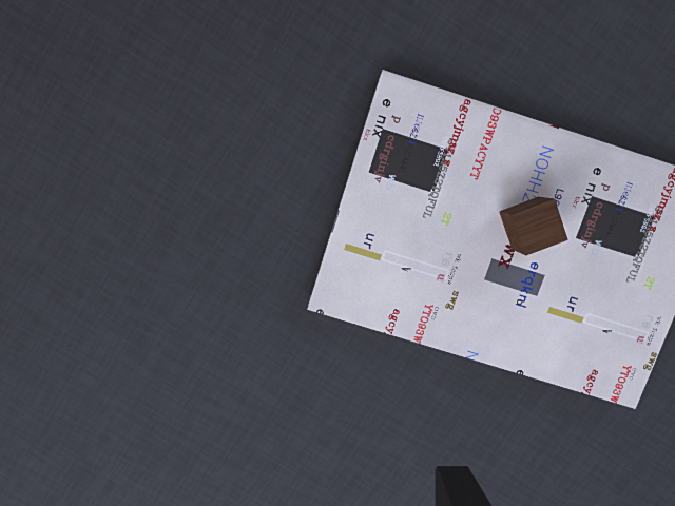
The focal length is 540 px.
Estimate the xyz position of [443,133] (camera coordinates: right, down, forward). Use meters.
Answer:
(0.058, -0.065, 0.291)

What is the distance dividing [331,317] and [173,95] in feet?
0.509

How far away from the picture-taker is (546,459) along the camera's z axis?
33.2 centimetres

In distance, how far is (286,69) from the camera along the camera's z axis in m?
0.297

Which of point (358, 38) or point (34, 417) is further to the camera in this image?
point (34, 417)

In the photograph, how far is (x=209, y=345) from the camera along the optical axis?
0.320 meters

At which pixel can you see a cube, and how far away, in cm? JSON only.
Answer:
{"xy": [534, 225], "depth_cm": 27.6}

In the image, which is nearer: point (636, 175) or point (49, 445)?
point (636, 175)

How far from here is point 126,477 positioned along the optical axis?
1.093 feet

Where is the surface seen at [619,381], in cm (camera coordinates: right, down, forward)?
(16.5, 7.5, 31.3)

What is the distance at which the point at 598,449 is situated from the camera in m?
0.331

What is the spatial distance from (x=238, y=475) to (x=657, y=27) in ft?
1.165

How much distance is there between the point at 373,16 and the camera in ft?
0.960

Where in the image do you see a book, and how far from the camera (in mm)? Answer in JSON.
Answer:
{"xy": [462, 264], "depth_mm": 302}

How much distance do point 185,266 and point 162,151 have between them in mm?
67

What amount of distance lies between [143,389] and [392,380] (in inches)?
5.93

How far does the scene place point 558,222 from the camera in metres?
0.276

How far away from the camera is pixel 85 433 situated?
1.079 ft
